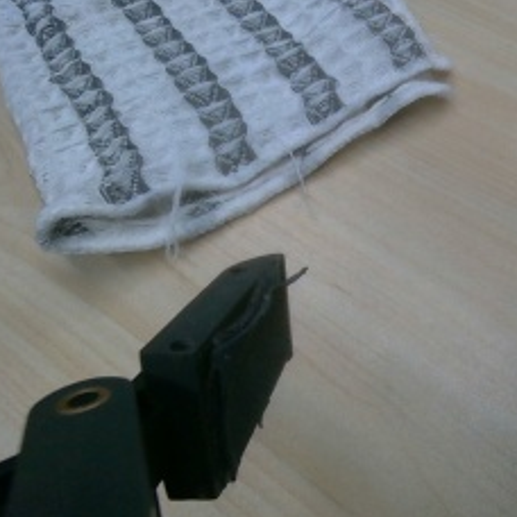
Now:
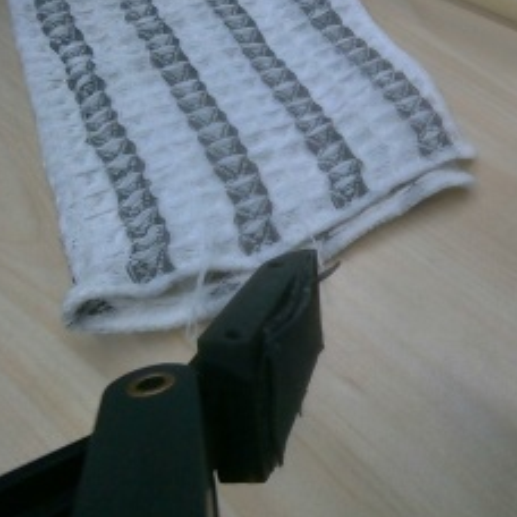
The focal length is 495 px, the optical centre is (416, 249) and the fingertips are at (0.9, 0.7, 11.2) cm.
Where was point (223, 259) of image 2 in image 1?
[200, 179]
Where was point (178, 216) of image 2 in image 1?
[150, 143]
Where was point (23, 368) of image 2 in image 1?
[3, 299]
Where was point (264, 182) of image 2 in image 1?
[237, 106]
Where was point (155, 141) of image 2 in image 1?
[122, 76]
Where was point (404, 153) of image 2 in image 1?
[378, 66]
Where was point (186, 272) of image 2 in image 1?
[162, 192]
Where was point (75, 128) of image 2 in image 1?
[38, 69]
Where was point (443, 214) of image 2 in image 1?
[421, 124]
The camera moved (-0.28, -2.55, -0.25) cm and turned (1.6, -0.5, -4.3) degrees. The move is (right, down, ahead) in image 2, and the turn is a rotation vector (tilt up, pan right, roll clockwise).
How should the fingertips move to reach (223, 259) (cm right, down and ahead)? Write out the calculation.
Match in image 1: (200, 179)
Lens distortion: small
Without the rotation = (200, 179) rotated by (-1.6, 0.5, 4.3) degrees = (211, 178)
Parallax in y = 178 − 259 = -81 px
Pixels from centre = 178 − 249 = -71 px
Depth = (focal length × move down − pixels from centre × move ahead) ÷ parallax = (495 × (-2.55) − (-71) × (-0.25)) ÷ (-81) = (-1262.25 − 17.75) ÷ (-81) = -1280 ÷ (-81) = 15.8 cm
Right of the camera = (x − centre x) × depth ÷ focal length = (223 − 416) × 15.8 ÷ 495 = -6.2 cm
Down from the camera = (y − centre y) × depth ÷ focal length = (259 − 249) × 15.8 ÷ 495 = 0.3 cm
Offset = (right, down, depth) − fingertips = (-6.2, 0.3, 15.8) − (0.9, 0.7, 11.2) = (-7.1, -0.4, 4.6) cm
If I closed now, would that point be between the fingertips? no
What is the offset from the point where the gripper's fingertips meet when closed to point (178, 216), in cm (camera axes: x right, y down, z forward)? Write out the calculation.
Match in image 1: (150, 143)
Lens distortion: small
Without the rotation = (150, 143) rotated by (-1.6, 0.5, 4.3) degrees = (165, 139)
Parallax in y = 139 − 216 = -77 px
Pixels from centre = 139 − 249 = -110 px
Depth = (focal length × move down − pixels from centre × move ahead) ÷ parallax = (495 × (-2.55) − (-110) × (-0.25)) ÷ (-77) = (-1262.25 − 27.5) ÷ (-77) = -1289.75 ÷ (-77) = 16.8 cm
Right of the camera = (x − centre x) × depth ÷ focal length = (178 − 416) × 16.8 ÷ 495 = -8.1 cm
Down from the camera = (y − centre y) × depth ÷ focal length = (216 − 249) × 16.8 ÷ 495 = -1.1 cm
Offset = (right, down, depth) − fingertips = (-8.1, -1.1, 16.8) − (0.9, 0.7, 11.2) = (-9.0, -1.8, 5.6) cm
If I closed now, would that point be between the fingertips? no
